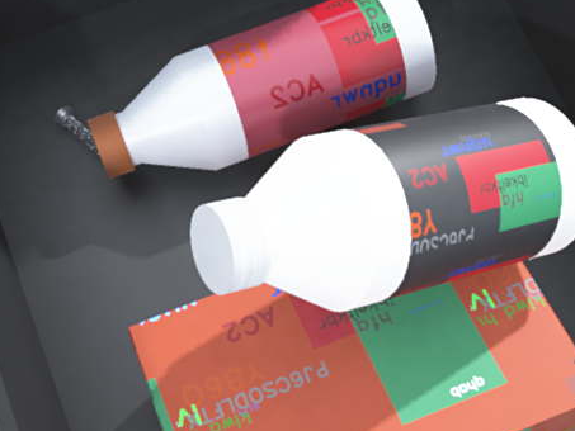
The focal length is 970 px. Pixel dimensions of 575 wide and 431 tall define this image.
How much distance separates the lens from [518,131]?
0.351 m

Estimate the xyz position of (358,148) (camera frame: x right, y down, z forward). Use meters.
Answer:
(0.023, -0.022, 0.321)

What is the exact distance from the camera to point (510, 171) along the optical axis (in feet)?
1.116

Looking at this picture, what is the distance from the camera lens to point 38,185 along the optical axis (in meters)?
0.484

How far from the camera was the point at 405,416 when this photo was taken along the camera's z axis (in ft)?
1.200

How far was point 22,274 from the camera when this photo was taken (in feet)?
1.536

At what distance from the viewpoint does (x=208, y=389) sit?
0.377 m

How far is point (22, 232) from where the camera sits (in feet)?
1.560

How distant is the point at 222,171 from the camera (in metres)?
0.488

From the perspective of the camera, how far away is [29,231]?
0.476 meters
